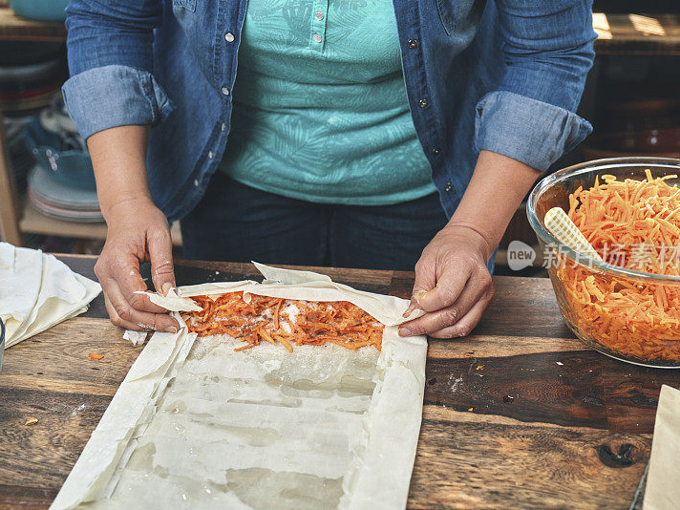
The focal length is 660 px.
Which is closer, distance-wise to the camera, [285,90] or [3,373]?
[3,373]

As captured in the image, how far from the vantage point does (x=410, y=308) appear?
3.55 feet

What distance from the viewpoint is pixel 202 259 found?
161cm

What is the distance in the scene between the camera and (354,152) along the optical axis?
1.36 m

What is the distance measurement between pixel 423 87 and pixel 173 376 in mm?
694

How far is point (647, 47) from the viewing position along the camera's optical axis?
2020 mm

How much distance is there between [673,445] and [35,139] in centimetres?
234

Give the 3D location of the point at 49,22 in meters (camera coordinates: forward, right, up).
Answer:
(2.06, -0.91, 0.73)

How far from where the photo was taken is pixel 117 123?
126 centimetres

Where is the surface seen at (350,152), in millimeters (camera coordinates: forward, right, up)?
(1360, 21, 212)

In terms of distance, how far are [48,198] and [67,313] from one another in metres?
1.45

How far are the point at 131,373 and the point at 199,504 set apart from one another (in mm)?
280

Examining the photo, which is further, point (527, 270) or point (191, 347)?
point (527, 270)

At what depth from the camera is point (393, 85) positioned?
1297mm

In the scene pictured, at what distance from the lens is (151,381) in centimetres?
98

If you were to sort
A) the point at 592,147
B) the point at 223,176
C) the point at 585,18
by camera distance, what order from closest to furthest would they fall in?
the point at 585,18 → the point at 223,176 → the point at 592,147

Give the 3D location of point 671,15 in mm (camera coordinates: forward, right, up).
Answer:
(2255, 1132, 816)

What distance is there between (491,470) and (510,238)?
1680 mm

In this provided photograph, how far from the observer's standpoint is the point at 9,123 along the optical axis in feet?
8.18

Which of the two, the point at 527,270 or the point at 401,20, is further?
the point at 527,270

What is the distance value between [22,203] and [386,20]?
1.88m

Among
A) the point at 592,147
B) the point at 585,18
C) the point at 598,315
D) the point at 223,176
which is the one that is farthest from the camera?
the point at 592,147

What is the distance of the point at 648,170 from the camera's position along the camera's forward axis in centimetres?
118
